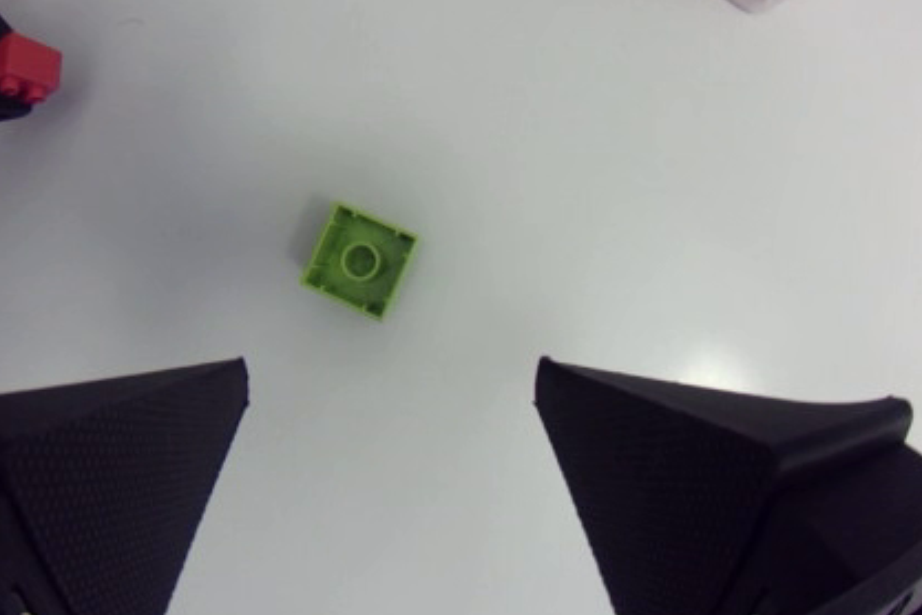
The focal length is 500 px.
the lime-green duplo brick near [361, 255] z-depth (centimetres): 17.5
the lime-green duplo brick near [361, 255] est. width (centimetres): 3.1
